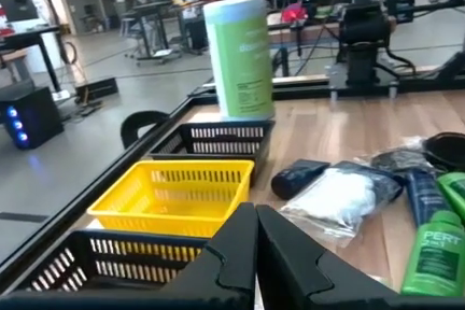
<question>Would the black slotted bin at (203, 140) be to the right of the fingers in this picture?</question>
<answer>No.</answer>
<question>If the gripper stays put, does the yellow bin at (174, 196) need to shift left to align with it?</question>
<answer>No.</answer>
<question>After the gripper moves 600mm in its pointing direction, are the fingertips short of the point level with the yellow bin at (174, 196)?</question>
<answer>No.</answer>
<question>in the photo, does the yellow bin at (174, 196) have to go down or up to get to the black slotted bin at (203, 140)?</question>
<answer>up</answer>
